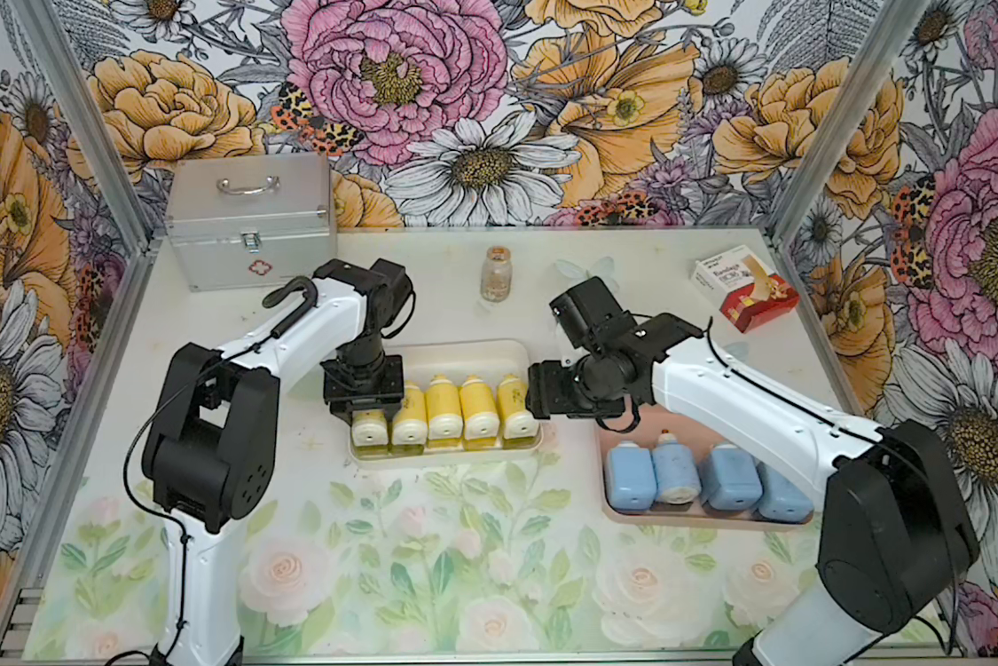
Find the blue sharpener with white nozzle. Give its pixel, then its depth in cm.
(676, 475), 84.6 cm
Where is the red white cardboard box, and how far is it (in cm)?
(752, 297), 109.4 cm
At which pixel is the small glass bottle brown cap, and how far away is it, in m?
(496, 284), 1.118 m
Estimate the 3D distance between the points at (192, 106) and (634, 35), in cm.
68.9
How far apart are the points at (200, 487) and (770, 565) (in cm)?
72.2
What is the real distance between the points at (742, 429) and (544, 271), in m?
0.642
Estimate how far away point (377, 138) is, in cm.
112.5
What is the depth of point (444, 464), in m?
0.949
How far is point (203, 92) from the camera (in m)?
1.055
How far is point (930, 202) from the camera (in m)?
0.907
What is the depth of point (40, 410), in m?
0.970
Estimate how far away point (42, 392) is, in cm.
96.8
